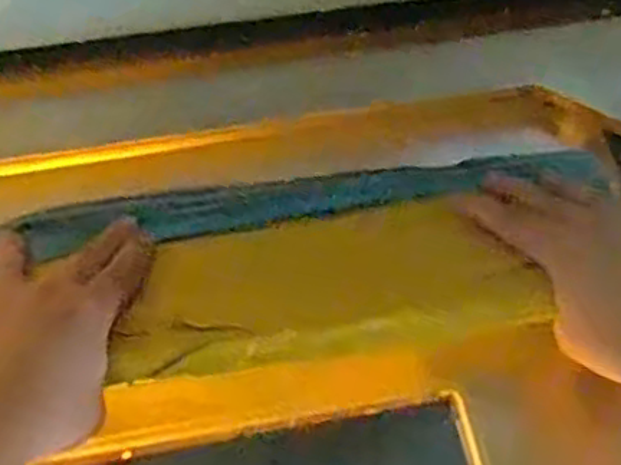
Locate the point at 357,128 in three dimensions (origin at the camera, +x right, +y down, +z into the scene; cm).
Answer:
(3.1, -6.9, 57.6)

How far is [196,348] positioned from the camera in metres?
0.454

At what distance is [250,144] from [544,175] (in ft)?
0.612

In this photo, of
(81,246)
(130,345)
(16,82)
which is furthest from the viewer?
(16,82)

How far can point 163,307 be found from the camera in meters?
0.461

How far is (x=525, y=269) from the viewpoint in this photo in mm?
489

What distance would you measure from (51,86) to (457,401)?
1.180ft

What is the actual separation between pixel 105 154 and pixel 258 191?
0.104 metres

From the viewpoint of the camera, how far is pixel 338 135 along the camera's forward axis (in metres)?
0.571

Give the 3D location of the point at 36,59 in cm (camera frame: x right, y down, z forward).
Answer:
(-19.0, -12.0, 60.2)

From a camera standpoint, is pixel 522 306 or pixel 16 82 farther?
pixel 16 82

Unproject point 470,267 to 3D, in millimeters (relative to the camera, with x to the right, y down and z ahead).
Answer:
(90, 20, 489)

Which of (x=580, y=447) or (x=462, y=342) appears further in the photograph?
(x=580, y=447)

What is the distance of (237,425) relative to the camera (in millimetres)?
470

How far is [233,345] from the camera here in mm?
456

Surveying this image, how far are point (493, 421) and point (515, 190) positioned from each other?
0.503 ft

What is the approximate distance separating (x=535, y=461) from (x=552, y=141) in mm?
216

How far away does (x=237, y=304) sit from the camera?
0.467 meters

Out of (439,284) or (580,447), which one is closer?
(439,284)

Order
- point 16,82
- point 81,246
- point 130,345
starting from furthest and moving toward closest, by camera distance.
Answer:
point 16,82 → point 81,246 → point 130,345

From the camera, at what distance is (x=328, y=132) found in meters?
0.572

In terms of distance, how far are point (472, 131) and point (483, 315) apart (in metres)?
0.166

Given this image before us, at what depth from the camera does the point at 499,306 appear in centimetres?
48.0
